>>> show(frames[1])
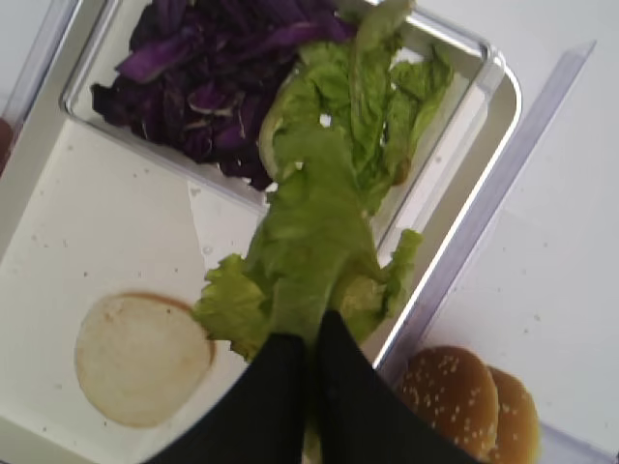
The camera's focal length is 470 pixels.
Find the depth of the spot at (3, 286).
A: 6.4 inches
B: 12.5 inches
B: 12.5 inches
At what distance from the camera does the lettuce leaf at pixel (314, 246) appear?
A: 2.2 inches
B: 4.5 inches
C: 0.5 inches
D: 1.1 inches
B: 4.5 inches
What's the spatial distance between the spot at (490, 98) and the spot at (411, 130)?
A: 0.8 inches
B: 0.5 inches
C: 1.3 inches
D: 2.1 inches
D: 2.1 inches
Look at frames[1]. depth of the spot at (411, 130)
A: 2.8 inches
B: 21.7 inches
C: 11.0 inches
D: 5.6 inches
C: 11.0 inches
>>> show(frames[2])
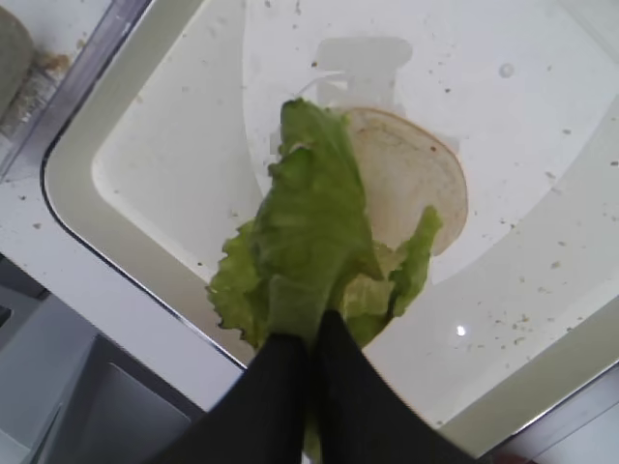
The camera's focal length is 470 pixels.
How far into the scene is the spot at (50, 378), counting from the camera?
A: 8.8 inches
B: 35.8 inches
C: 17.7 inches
C: 17.7 inches
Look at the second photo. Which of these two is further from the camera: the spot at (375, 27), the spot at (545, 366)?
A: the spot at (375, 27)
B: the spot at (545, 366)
B: the spot at (545, 366)
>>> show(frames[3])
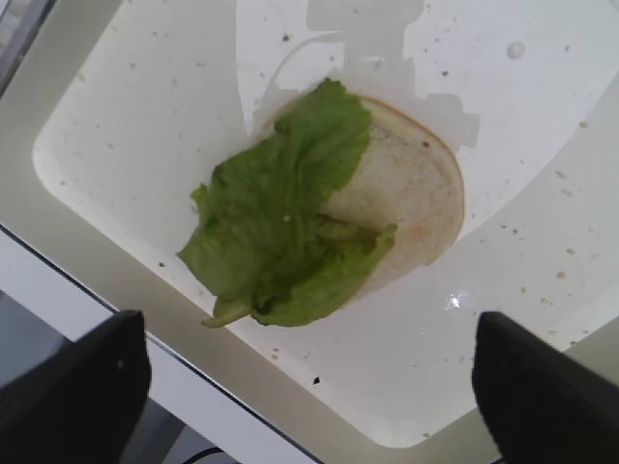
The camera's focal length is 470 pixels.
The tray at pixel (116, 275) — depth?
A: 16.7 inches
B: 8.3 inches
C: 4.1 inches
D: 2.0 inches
B: 8.3 inches
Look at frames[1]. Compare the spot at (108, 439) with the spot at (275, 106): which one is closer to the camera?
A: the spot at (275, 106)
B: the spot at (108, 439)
A: the spot at (275, 106)
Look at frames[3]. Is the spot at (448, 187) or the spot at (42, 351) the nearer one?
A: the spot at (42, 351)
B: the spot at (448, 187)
B: the spot at (448, 187)
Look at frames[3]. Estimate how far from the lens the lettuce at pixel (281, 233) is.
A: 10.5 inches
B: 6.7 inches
B: 6.7 inches
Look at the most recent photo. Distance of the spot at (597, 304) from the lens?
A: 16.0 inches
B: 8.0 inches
B: 8.0 inches
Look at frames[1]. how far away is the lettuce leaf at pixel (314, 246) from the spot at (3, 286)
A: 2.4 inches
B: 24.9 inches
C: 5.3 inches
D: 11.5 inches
D: 11.5 inches
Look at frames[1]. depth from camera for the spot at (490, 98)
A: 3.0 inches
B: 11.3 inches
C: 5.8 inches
B: 11.3 inches
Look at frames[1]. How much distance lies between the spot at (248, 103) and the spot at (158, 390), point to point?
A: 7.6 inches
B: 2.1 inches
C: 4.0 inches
A: 7.6 inches
